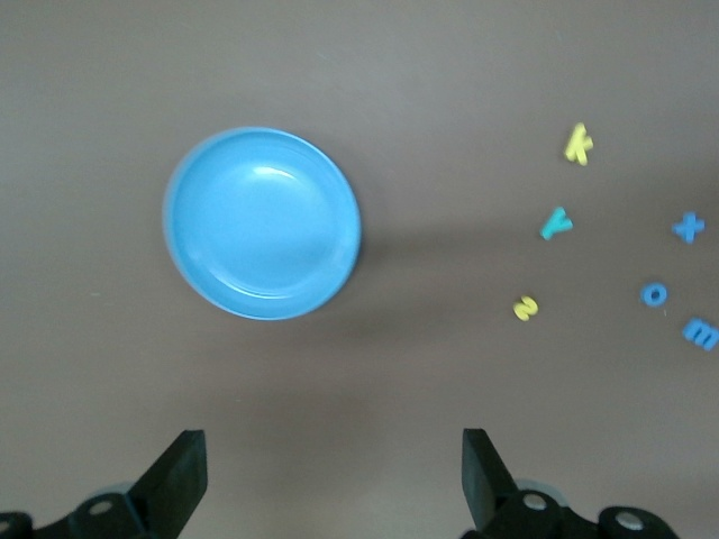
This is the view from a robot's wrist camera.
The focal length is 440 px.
distance left right from fingers to the blue plate at (263, 229)?
Answer: left 0.096 m
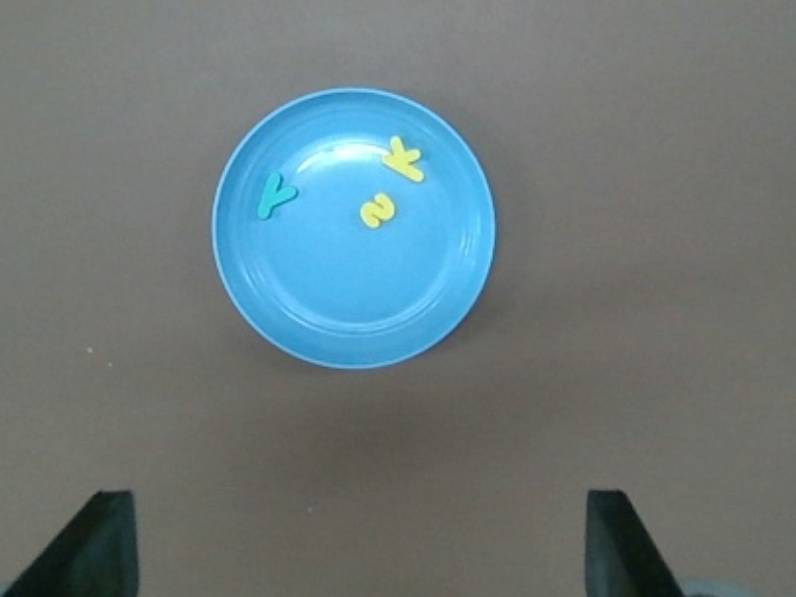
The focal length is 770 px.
distance left right from fingers to the blue plate at (355, 201)?
Answer: left 0.031 m
